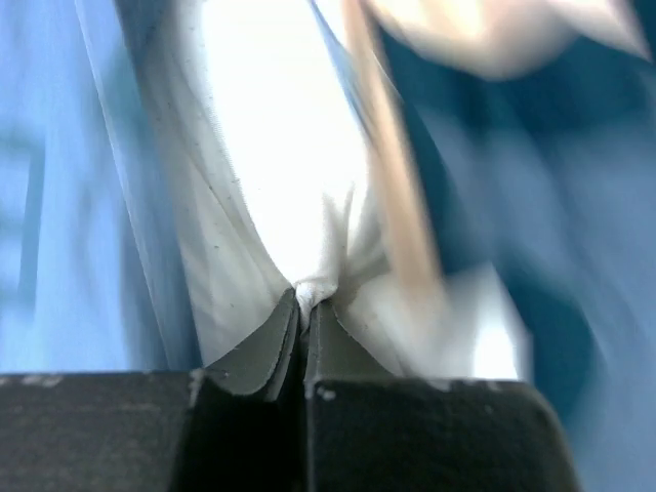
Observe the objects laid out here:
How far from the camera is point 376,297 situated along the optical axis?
0.522 ft

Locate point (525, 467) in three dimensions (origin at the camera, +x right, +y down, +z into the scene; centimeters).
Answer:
(1.4, 1.6, 2.9)

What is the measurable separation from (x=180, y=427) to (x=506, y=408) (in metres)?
0.025

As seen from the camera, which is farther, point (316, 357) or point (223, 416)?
point (316, 357)

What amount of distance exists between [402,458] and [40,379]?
3.0 cm

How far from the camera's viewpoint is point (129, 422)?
31 millimetres

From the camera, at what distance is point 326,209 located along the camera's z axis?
0.153 metres

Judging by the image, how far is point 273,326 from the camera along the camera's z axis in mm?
104

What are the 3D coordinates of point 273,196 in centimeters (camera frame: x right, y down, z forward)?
(-2.1, -2.1, 15.9)

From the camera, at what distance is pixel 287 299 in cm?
12.9

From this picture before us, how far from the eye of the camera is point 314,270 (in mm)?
146

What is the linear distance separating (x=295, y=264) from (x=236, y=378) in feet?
0.261

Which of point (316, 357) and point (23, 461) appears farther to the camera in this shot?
point (316, 357)

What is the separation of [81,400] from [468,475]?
3.0 cm

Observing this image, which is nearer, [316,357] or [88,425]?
[88,425]

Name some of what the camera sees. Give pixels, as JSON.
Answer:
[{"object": "white pillow", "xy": [272, 165]}]

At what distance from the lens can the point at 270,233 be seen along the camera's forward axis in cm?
15.6

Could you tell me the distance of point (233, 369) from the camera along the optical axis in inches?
3.05
